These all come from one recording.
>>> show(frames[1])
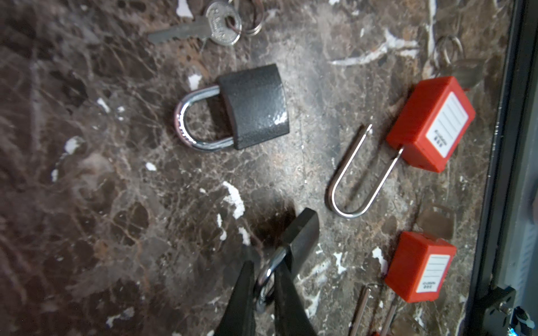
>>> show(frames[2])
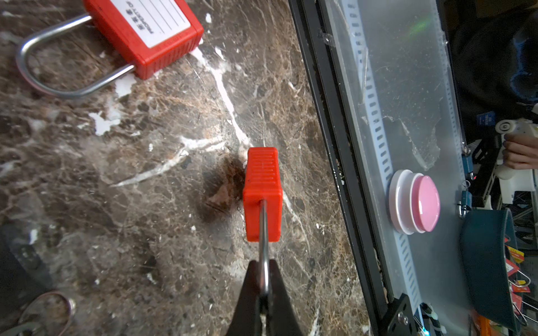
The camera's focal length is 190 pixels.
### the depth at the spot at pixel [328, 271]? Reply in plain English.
It's roughly 19.6 centimetres from the lens.

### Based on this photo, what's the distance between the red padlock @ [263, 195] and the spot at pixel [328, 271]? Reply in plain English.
Straight line: 14.9 centimetres.

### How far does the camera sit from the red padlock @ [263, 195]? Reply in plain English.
9.8 centimetres from the camera.

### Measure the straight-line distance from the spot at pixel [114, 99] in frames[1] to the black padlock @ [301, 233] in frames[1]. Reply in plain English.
They're about 10.1 centimetres apart.

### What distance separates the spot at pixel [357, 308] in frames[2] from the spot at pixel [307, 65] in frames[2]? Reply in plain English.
The distance is about 26.3 centimetres.

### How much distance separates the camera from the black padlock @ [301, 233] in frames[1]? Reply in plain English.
It's 9.5 centimetres away.

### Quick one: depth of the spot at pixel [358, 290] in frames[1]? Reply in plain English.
Estimated at 15.2 centimetres.

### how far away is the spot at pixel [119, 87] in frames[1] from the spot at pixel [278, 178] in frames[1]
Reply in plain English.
My estimate is 8.4 centimetres.

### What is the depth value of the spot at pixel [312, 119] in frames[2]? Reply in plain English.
It's 19.7 centimetres away.

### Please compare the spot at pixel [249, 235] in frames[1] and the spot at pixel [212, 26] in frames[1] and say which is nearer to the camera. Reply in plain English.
The spot at pixel [212, 26] in frames[1] sits closer.

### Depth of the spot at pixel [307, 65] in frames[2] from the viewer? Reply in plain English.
19.8 centimetres from the camera.

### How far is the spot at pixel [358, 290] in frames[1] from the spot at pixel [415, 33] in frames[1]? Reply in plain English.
It comes to 18.0 centimetres.

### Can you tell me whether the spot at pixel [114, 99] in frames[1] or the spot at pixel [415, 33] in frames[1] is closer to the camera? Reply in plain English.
I'd say the spot at pixel [114, 99] in frames[1].

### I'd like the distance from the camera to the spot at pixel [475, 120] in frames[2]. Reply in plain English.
I'd say 59.9 centimetres.

